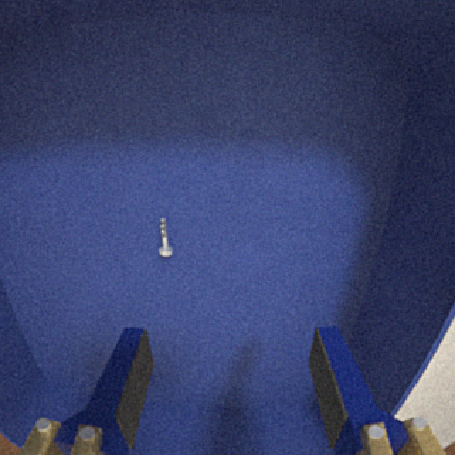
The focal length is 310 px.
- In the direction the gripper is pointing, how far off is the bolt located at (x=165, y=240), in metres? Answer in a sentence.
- The approach-axis offset between the TCP and the bolt located at (x=165, y=240) is 0.06 metres.
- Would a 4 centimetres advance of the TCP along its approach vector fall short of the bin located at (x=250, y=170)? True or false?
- True.
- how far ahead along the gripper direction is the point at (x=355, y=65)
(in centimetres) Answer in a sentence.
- The approach-axis offset between the TCP and the point at (x=355, y=65) is 6 centimetres.
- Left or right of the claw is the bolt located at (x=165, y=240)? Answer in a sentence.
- Relative to the gripper, the bolt located at (x=165, y=240) is on the left.
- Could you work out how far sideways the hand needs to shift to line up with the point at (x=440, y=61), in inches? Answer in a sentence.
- The off-center distance of the point at (x=440, y=61) from the gripper centerline is 4 inches to the right.
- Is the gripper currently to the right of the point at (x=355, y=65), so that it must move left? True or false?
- False.
